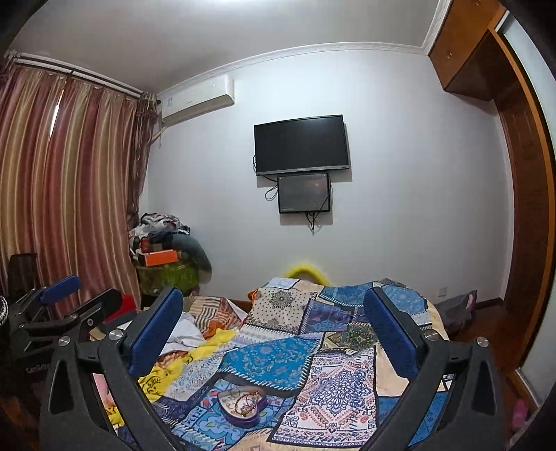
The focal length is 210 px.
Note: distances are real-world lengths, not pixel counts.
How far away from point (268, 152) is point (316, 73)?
89.2 centimetres

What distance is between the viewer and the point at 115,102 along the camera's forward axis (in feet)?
5.064

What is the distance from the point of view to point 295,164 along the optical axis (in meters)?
1.576

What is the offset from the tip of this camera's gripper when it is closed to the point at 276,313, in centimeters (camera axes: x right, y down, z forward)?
(2.2, 29.6, 67.5)

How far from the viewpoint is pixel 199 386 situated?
1.280 feet

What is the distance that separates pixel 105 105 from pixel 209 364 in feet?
7.840

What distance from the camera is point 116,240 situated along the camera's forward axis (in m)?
1.567

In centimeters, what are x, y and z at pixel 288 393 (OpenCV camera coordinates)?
(3.8, 36.0, 36.7)

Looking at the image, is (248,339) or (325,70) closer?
(248,339)

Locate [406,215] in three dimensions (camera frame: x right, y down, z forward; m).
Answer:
(1.045, -0.110, 1.423)

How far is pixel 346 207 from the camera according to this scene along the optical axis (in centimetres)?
156.1

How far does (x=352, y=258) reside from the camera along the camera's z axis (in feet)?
5.201

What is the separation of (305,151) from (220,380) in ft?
5.039

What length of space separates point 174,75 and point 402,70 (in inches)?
90.32

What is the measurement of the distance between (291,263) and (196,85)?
6.485 ft

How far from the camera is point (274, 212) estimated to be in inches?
68.30

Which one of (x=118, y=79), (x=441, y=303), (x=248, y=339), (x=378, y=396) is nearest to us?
(x=378, y=396)

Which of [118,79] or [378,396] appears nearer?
[378,396]

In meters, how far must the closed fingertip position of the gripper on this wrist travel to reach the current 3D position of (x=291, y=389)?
0.411

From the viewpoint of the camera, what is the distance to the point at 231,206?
1844 millimetres

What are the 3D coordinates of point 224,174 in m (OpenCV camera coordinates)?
(-0.412, -0.495, 1.838)

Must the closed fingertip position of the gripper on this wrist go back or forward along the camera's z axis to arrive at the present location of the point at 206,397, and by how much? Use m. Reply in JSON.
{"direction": "forward", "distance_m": 0.217}

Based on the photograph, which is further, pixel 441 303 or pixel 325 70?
pixel 325 70

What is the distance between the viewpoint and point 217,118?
5.961 feet

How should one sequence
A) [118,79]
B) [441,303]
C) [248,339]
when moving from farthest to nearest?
1. [118,79]
2. [441,303]
3. [248,339]

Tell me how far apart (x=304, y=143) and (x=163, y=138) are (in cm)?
159.4

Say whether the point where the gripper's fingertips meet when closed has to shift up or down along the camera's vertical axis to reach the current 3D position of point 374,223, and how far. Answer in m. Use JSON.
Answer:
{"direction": "up", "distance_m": 0.084}
